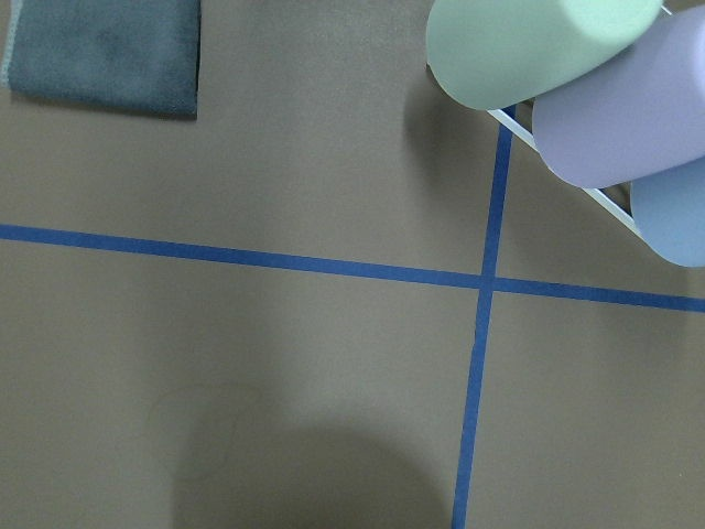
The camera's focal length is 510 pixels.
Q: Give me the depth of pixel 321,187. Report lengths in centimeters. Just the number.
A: 35.3
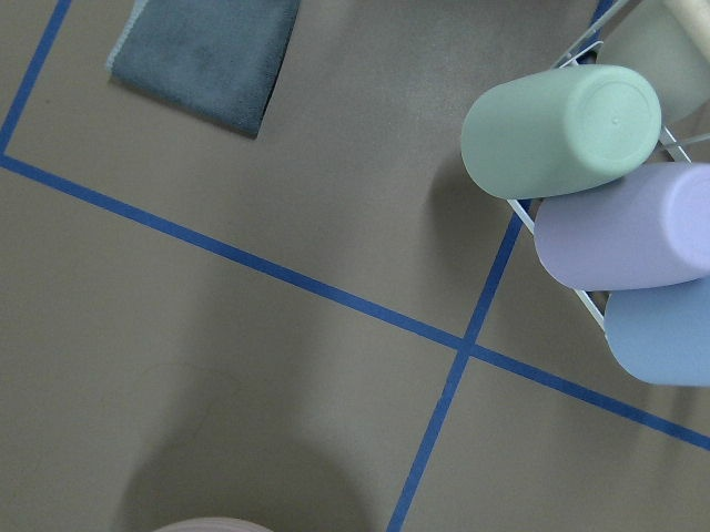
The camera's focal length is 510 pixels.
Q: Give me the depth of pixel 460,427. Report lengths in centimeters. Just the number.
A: 39.6
